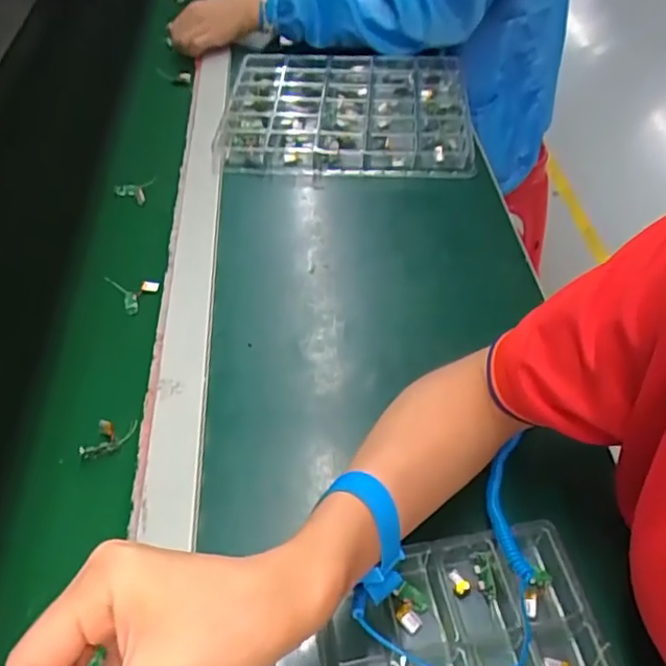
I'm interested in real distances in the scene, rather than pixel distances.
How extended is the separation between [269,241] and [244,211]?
0.065 m

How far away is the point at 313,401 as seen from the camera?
502mm

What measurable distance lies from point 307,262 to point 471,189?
0.206 metres

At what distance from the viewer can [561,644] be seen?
1.194 ft

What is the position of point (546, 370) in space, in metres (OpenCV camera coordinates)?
(0.117, 0.020, 0.338)

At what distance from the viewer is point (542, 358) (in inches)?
13.36

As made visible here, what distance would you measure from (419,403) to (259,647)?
19.0 cm

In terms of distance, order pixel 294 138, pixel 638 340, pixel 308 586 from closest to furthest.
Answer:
1. pixel 308 586
2. pixel 638 340
3. pixel 294 138

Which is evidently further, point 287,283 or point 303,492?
point 287,283

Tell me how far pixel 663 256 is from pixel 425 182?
411mm

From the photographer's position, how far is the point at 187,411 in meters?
0.491

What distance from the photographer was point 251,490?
43.8cm

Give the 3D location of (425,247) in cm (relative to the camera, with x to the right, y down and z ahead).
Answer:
(9.1, -8.4, 61.2)

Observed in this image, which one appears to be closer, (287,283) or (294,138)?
(287,283)

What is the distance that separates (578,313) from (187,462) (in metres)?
0.290

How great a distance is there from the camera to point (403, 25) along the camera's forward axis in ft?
2.833

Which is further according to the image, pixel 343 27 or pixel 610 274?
pixel 343 27

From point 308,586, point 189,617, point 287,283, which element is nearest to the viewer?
point 189,617

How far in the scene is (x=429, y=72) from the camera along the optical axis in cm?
80.4

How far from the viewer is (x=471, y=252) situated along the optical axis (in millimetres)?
606

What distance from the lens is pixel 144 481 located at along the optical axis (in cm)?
44.9

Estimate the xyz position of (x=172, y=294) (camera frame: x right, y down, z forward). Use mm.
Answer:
(-145, -34, 560)

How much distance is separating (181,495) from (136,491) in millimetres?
37
